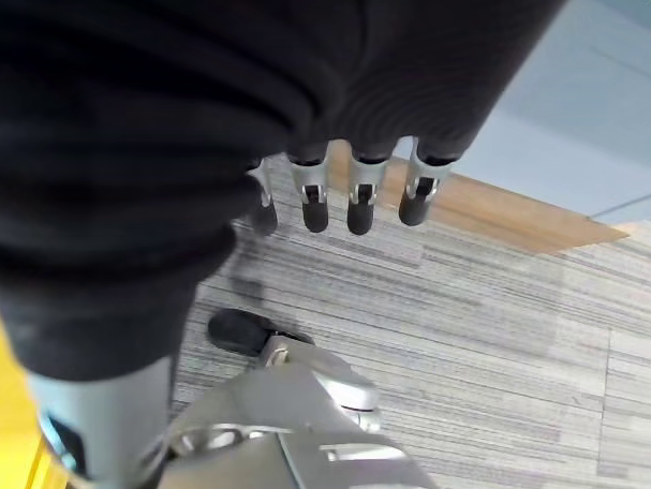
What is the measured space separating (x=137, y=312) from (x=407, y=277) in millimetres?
622

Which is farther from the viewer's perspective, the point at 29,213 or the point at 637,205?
the point at 637,205

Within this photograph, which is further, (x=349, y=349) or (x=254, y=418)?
(x=349, y=349)

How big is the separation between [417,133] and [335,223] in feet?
1.692

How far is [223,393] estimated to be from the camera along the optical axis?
0.197 m

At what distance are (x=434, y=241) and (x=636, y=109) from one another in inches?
15.85

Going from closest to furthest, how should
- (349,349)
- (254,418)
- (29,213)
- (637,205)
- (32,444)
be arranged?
(29,213) < (254,418) < (32,444) < (637,205) < (349,349)

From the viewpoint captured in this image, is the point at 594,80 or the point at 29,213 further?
the point at 594,80

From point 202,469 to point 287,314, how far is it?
0.435 m

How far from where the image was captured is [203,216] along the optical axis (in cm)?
6.3

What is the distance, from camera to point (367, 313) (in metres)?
0.618

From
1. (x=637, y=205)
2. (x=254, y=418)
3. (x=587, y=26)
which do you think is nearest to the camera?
(x=254, y=418)

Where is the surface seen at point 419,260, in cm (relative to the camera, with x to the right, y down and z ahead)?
(18.2, 3.1, 66.1)

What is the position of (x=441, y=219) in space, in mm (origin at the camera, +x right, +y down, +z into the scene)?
(225, -48, 671)

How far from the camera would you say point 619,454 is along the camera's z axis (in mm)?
700

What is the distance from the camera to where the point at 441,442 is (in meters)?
0.620

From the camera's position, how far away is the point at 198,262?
6.6 cm

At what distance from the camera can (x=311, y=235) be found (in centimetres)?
59.6

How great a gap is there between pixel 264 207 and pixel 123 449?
113mm

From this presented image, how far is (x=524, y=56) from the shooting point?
7.9cm

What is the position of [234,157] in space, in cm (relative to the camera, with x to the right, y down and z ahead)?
(-1.7, -1.6, 6.5)

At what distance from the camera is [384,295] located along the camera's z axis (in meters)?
0.632

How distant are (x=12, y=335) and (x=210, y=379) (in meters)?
0.518
